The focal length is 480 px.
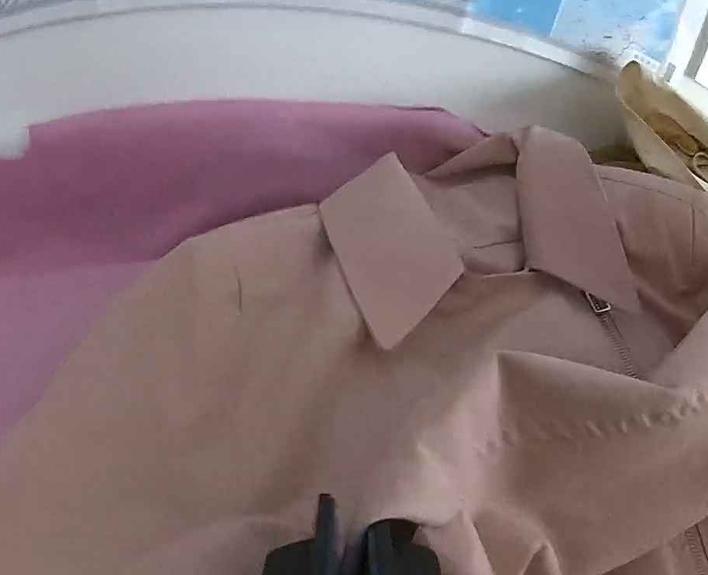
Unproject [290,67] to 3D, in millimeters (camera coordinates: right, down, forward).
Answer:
(-46, -170, 336)

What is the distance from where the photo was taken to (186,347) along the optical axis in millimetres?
206

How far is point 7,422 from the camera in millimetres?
182

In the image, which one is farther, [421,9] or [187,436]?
[421,9]

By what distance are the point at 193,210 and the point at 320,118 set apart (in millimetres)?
121

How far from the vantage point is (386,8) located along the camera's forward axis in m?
0.32

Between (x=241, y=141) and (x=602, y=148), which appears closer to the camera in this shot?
(x=241, y=141)

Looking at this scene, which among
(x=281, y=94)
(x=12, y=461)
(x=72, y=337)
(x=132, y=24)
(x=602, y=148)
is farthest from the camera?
(x=602, y=148)

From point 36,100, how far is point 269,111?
18.3cm

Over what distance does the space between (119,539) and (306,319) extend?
12.8 cm

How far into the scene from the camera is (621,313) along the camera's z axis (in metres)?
0.24

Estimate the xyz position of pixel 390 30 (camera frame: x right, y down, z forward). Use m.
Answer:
(0.028, -0.200, 0.330)

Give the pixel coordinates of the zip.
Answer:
(620, 346)

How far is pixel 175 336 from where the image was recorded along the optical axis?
0.21m

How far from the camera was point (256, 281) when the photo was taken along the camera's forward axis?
23.7 cm

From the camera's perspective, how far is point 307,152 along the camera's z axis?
1.197 feet

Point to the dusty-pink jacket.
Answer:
(310,384)

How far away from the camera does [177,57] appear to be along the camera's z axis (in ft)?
1.00

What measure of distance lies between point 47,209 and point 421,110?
1.015 feet
